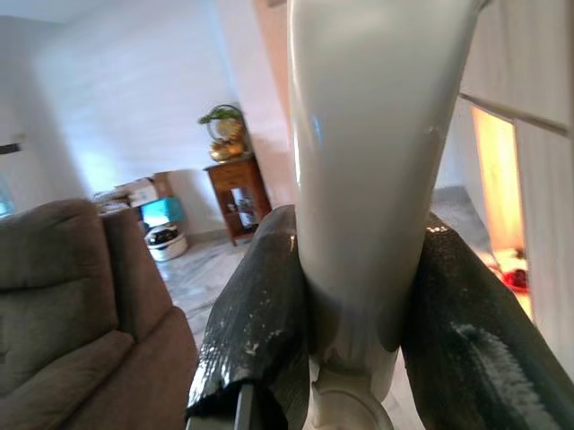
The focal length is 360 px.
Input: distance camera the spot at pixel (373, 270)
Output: The spot at pixel (373, 270) sits about 6.1 centimetres away.
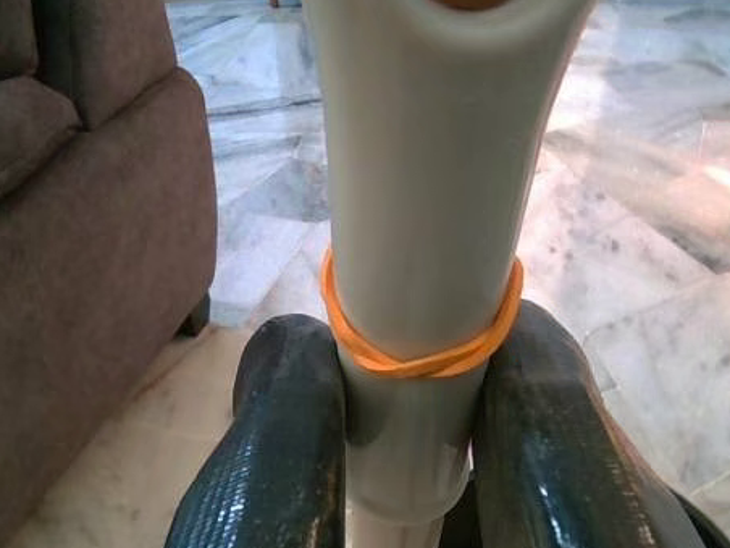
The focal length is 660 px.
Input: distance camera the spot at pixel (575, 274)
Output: The spot at pixel (575, 274) sits about 123.3 centimetres away.
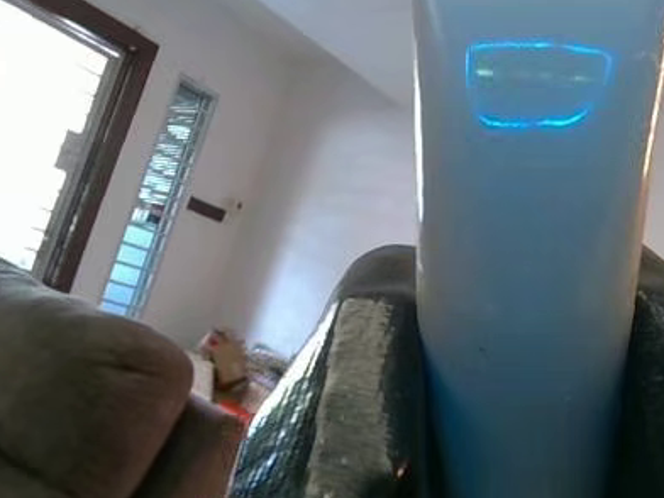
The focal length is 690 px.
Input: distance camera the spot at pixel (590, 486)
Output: The spot at pixel (590, 486) sits about 6.6 centimetres away.
